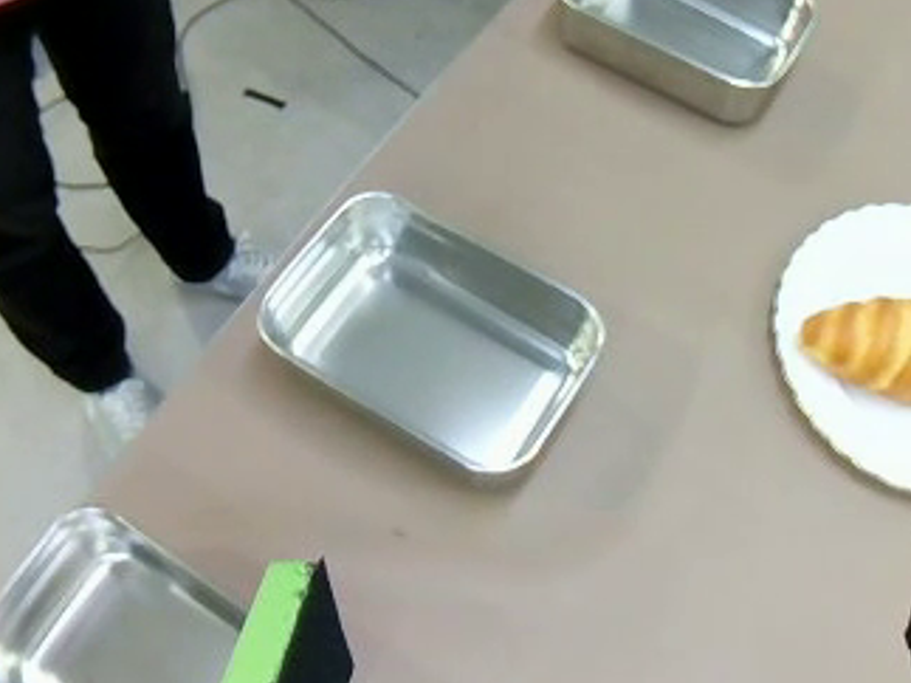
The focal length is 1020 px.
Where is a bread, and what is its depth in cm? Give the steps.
Location: (892, 345)
Endpoints: (903, 300), (903, 402)
Apparent span = 402 - 300 = 102 px
Real span ~ 6.6 cm
Distance = focal length * real span / apparent span = 1020 * 6.6 / 102 = 66.0 cm
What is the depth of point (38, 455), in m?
1.49
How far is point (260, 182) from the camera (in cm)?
175.6
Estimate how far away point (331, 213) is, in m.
0.68
